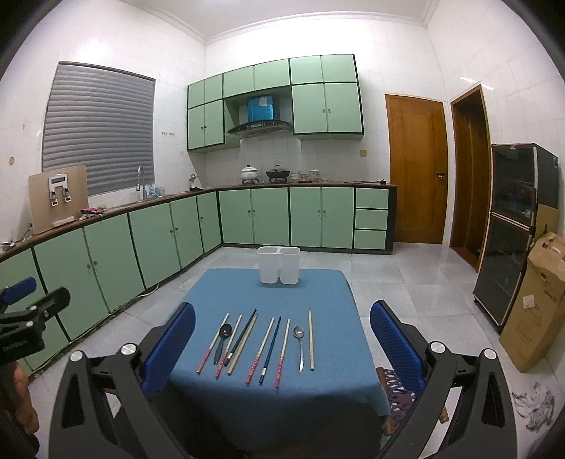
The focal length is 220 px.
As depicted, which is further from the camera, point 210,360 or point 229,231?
point 229,231

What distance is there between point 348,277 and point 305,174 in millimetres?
1336

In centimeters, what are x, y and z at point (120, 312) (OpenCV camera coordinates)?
(-128.5, 57.3, 130.6)

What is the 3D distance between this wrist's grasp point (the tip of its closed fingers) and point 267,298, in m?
0.597

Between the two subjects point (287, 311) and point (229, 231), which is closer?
point (287, 311)

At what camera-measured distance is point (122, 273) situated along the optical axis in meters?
1.350

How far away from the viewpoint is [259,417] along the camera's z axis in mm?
364

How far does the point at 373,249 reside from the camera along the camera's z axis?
2.305 meters

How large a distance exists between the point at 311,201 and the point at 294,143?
94.8 cm

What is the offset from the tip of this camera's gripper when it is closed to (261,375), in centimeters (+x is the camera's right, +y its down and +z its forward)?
(-4.4, 24.8, 26.5)

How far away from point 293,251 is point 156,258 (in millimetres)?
1486

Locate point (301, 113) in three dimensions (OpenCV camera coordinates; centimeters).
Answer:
(21.4, -144.0, 215.8)

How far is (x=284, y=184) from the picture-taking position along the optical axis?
7.855ft

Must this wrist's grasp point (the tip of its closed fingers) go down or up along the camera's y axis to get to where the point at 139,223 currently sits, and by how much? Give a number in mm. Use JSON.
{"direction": "up", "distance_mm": 179}

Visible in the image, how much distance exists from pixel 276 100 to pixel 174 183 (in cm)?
174.5

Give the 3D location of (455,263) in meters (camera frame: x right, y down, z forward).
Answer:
(1.942, 0.262, 1.856)

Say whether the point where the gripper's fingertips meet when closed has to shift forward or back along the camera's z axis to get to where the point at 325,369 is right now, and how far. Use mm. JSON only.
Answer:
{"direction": "forward", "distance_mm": 278}

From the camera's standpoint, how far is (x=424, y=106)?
2.030 metres

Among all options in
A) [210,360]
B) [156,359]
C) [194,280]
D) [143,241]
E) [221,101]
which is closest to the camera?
[156,359]

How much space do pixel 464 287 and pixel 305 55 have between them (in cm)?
334.7

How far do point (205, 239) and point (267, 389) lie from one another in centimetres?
228.7

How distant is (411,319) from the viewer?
1.189m

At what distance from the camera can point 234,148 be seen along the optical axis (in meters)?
2.952

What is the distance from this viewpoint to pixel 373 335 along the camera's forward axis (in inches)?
43.55

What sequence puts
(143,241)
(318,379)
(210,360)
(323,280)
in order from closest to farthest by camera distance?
(318,379) → (210,360) → (323,280) → (143,241)

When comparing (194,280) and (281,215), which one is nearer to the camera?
(194,280)

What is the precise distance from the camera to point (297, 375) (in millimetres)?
395
